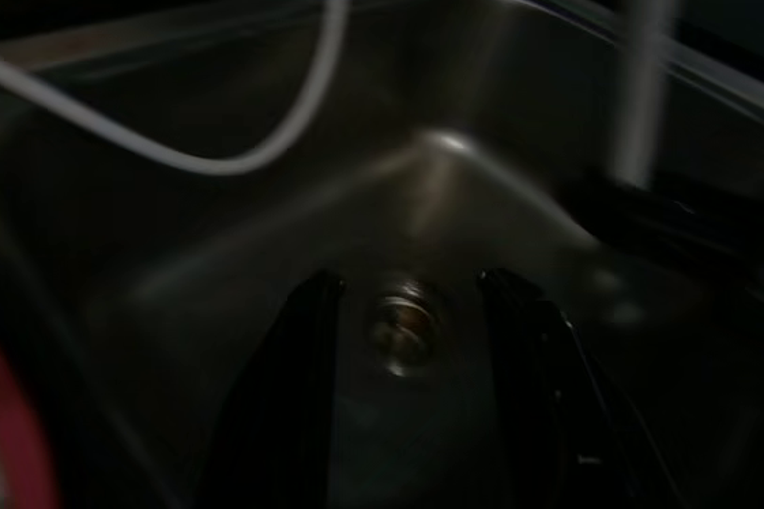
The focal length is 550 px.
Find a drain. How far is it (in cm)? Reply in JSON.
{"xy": [402, 325], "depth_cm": 47.0}
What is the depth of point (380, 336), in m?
0.458
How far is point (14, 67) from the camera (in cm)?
28.1
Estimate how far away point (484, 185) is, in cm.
57.9
